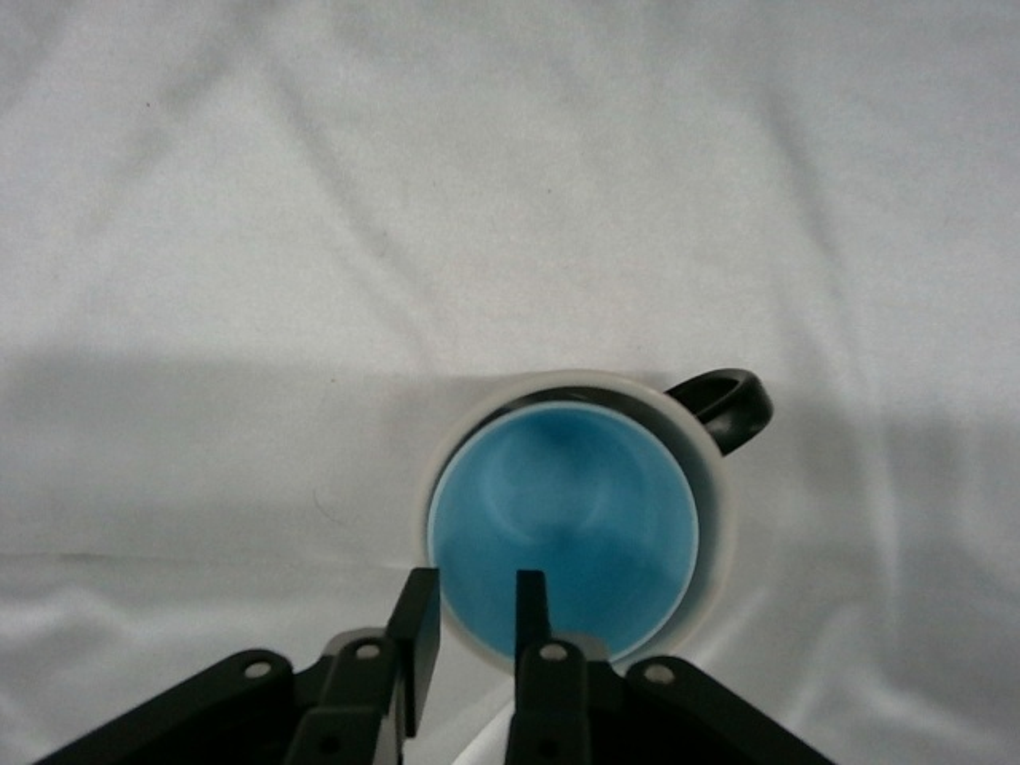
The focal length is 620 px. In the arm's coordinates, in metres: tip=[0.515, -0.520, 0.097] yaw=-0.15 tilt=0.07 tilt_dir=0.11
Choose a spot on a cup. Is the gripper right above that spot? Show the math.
Cup: at (561, 534)
Where the gripper would land: (476, 615)
Error right in the image: about 0.032 m
Error up in the image: about 0.004 m
Image right, in the arm's axes = (cos(yaw), sin(yaw)) = (cos(-0.15), sin(-0.15)) = (0.989, -0.149)
Image up, in the arm's axes = (-sin(yaw), cos(yaw)) = (0.149, 0.989)
Move = error right * image right + error up * image up = 0.032 * (0.989, -0.149) + 0.004 * (0.149, 0.989) = (0.032, -0.001) m
New position = tip + move = (0.515, -0.520) + (0.032, -0.001) = (0.547, -0.521) m
Distance to move = sqrt(0.032^2 + (-0.001)^2) = 0.032 m
Lined up (within 0.02 m)? 0.032 >= 0.02, so no
